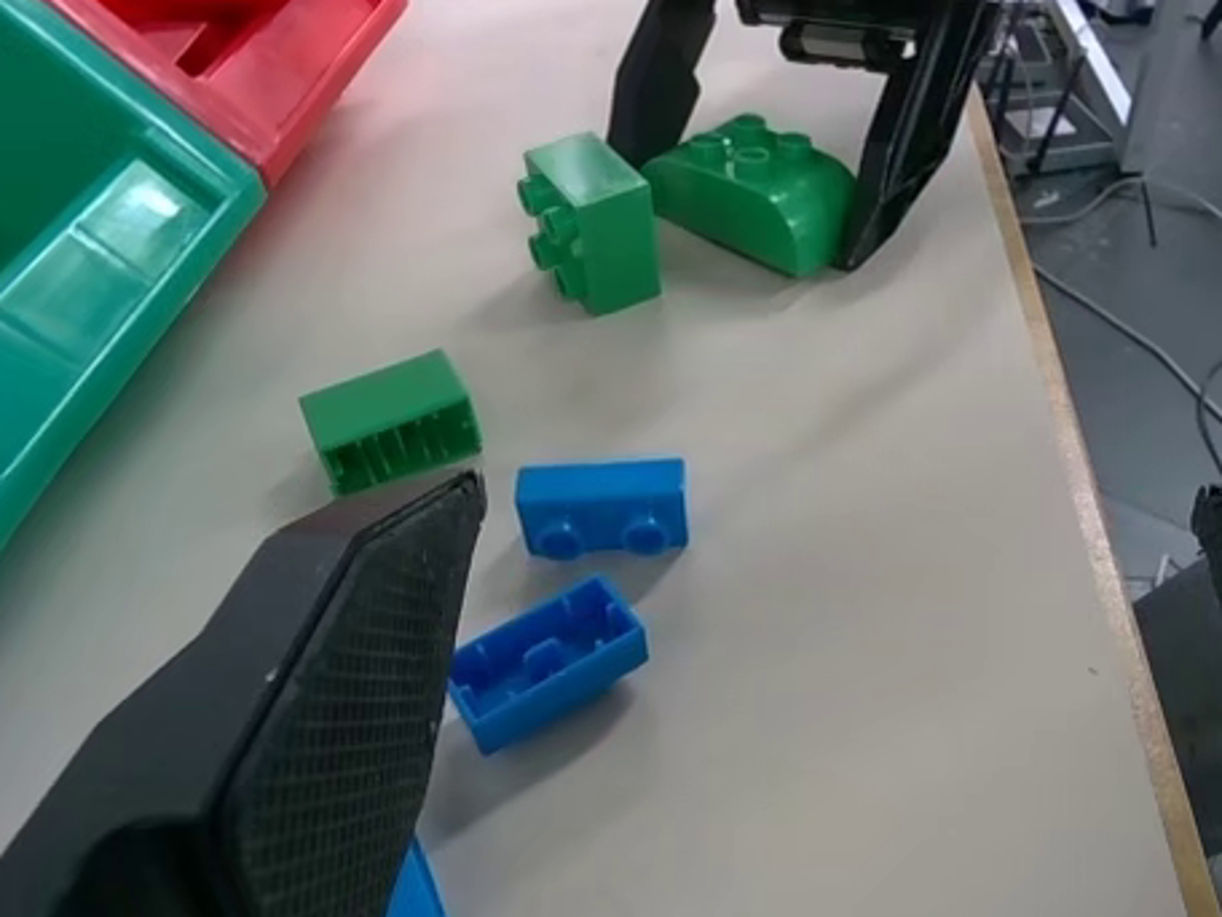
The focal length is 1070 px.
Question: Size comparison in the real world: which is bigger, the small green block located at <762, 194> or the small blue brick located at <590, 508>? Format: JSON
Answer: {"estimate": "small green block"}

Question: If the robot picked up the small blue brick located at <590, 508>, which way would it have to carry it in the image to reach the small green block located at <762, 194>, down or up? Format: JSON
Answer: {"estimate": "up"}

